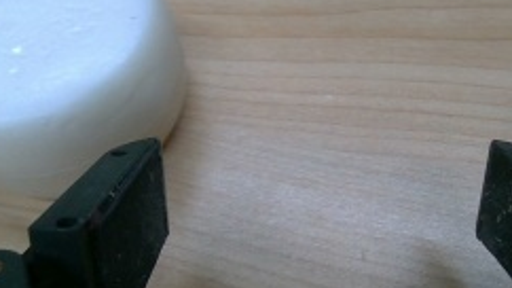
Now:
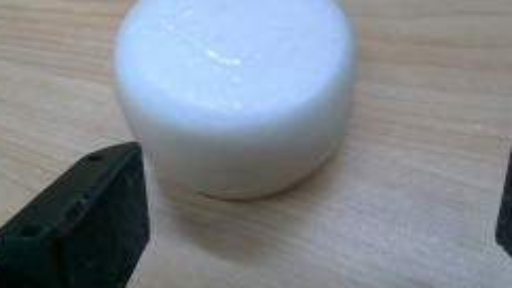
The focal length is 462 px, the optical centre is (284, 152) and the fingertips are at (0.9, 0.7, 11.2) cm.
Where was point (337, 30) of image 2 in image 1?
[139, 7]
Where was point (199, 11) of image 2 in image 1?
out of view
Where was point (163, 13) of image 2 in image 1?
out of view
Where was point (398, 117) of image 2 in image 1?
[246, 94]
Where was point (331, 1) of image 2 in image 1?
out of view
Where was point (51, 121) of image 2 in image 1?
out of view
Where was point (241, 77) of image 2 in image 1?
[22, 66]
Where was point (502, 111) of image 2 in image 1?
[355, 78]
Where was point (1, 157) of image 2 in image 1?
out of view
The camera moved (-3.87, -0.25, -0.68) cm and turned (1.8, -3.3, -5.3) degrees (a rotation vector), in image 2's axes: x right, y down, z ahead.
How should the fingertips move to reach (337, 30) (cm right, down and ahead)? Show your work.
Match in image 1: (139, 7)
Lens distortion: small
Without the rotation = (139, 7) rotated by (-1.8, 3.3, 5.3) degrees = (182, 14)
Disparity in x = 182 − 337 = -155 px
Pixels from centre = 182 − 284 = -102 px
Depth = (focal length × move right − pixels from centre × move ahead) ÷ disparity = (462 × (-3.87) − (-102) × (-0.68)) ÷ (-155) = (-1787.94 − 69.36) ÷ (-155) = -1857.3 ÷ (-155) = 12.0 cm
Right of the camera = (x − centre x) × depth ÷ focal length = (337 − 284) × 12.0 ÷ 462 = 1.4 cm
Down from the camera = (y − centre y) × depth ÷ focal length = (30 − 152) × 12.0 ÷ 462 = -3.2 cm
Offset = (right, down, depth) − fingertips = (1.4, -3.2, 12.0) − (0.9, 0.7, 11.2) = (0.5, -3.9, 0.8) cm
Between the fingers? no
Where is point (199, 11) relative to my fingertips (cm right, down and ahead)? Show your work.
Match in image 1: out of view, so can't triangulate
Depth ≈ 12.2 cm
Right of the camera = (x − centre x) × depth ÷ focal length = (199 − 284) × 12.2 ÷ 462 = -2.2 cm
Down from the camera = (y − centre y) × depth ÷ focal length = (11 − 152) × 12.2 ÷ 462 = -3.7 cm
Offset = (right, down, depth) − fingertips = (-2.2, -3.7, 12.2) − (0.9, 0.7, 11.2) = (-3.1, -4.4, 1.0) cm
Between the fingers? no
